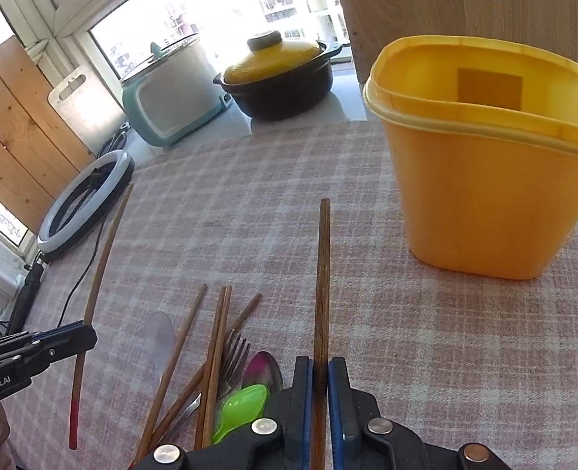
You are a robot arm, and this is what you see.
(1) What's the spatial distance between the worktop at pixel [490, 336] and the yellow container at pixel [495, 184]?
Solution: 0.11 m
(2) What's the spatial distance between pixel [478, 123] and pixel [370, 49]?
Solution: 0.38 m
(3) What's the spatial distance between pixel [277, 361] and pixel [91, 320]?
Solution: 0.15 m
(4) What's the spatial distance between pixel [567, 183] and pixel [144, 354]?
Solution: 0.34 m
